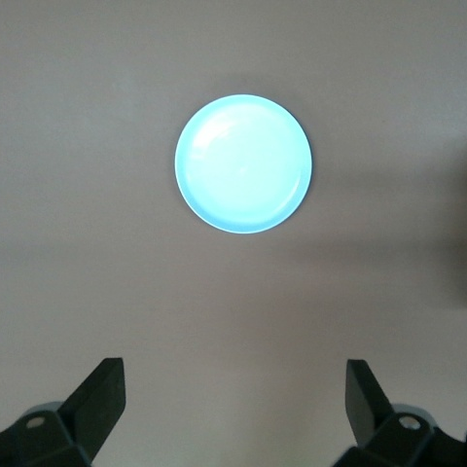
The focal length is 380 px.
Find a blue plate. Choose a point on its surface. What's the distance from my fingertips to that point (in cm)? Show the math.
Where the fingertips would meet: at (235, 380), depth ≈ 16.4 cm
Blue plate: at (243, 160), depth ≈ 52.1 cm
Ahead = object depth − fingertip depth = 52.1 − 16.4 = 35.7 cm
Right of the fingertips ≈ -1.1 cm
Down from the fingertips ≈ -16.9 cm
Total distance = √(ahead² + right² + down²) = √(35.7² + (-1.1)² + (-16.9)²) = 39.5 cm
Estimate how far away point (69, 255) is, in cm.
56.4
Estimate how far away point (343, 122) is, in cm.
51.3
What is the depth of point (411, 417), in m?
0.105
